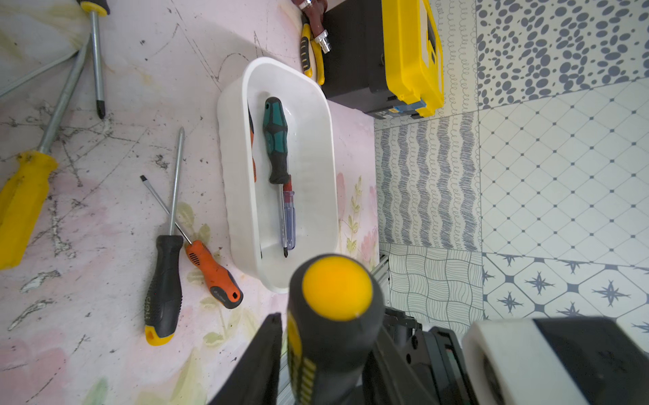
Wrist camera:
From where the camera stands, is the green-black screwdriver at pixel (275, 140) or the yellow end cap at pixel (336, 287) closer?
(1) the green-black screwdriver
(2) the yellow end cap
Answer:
2
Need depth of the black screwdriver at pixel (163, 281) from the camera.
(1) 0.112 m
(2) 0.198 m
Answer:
2
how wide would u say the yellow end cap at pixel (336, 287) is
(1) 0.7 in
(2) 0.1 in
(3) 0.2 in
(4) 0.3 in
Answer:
1
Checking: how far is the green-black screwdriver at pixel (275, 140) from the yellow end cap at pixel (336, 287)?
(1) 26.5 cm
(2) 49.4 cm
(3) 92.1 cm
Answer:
1
